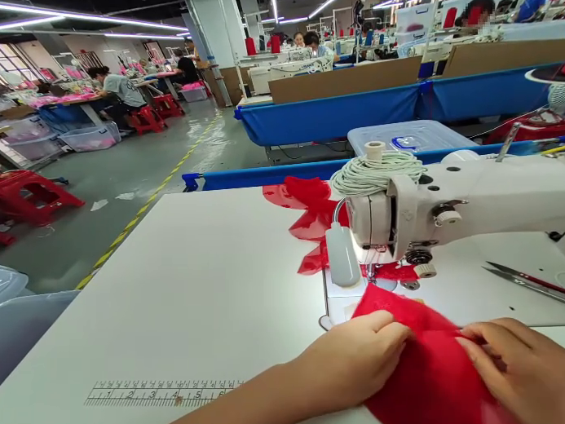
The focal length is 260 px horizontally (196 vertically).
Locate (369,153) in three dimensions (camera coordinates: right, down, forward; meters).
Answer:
(0.075, -0.066, 0.216)

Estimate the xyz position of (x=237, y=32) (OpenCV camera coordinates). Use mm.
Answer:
(-768, -4088, 4351)

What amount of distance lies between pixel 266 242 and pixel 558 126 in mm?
2135

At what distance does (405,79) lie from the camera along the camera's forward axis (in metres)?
1.463

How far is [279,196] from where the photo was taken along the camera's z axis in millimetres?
603

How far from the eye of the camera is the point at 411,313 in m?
0.314

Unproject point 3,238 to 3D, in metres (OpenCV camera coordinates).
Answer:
(-2.333, 0.293, 2.302)

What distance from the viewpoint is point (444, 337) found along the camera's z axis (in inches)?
11.37

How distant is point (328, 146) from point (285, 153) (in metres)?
0.370

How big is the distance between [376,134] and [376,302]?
1.131m

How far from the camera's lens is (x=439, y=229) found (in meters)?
0.219

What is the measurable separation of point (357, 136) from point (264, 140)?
84.6cm

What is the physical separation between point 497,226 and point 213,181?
2.392 feet

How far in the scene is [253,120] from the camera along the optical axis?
5.123 feet

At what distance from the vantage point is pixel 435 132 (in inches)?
42.65

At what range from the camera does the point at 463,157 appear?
0.956 feet

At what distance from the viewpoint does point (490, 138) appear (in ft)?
7.365
